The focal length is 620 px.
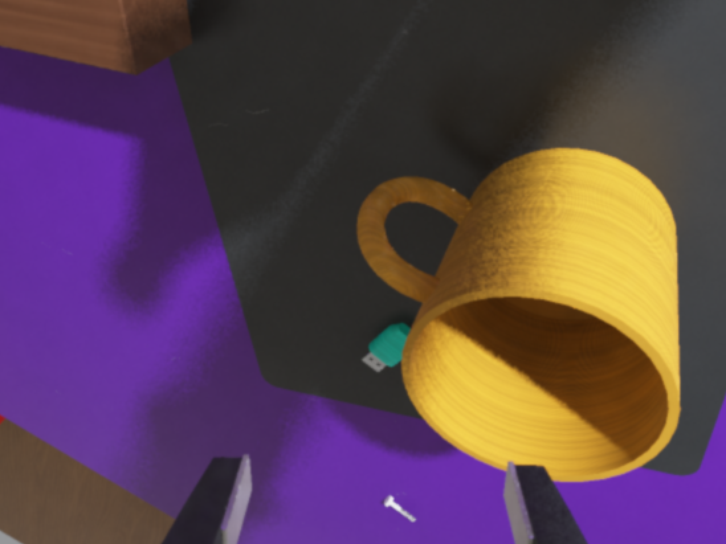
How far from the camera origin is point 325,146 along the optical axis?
11.22 inches

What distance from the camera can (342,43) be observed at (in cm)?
25.2

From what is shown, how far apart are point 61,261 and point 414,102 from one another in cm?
28.1

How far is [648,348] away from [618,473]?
58 mm

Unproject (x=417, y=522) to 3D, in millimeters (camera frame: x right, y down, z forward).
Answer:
(40, 182, 452)

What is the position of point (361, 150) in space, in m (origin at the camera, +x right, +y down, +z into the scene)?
(-0.001, -0.055, 0.279)

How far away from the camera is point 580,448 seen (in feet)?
0.748

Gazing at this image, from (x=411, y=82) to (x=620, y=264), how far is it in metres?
0.112

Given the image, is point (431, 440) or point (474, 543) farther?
point (474, 543)

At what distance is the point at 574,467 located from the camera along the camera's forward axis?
222 millimetres

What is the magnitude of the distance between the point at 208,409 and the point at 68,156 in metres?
0.207

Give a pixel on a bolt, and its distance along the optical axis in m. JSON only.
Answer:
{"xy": [399, 508], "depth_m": 0.442}

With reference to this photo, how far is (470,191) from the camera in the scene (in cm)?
27.2

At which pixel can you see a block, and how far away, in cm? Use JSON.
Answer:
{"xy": [70, 8], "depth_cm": 23.9}

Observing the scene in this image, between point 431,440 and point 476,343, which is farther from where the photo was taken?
point 431,440

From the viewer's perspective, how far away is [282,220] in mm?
321

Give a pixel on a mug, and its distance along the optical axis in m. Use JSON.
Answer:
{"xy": [542, 350], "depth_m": 0.276}

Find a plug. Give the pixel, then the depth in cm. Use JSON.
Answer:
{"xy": [387, 347], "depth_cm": 33.7}

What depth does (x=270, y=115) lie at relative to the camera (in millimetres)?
286

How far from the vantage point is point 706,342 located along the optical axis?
27.4 cm

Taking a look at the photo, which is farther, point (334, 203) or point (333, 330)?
point (333, 330)
